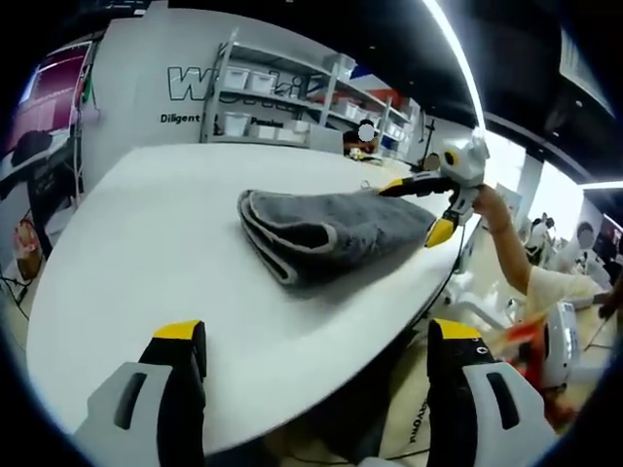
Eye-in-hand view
Looking through the camera, the white round table at (147, 244) is about 171mm away.
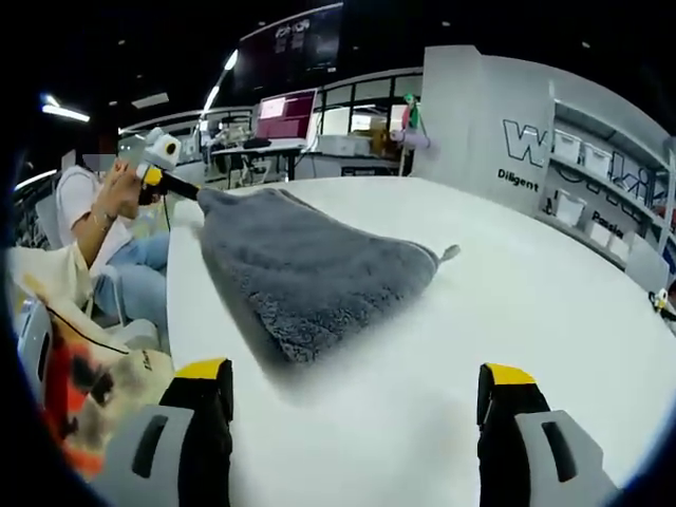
Looking through the camera, point (362, 282) is about 165mm away.
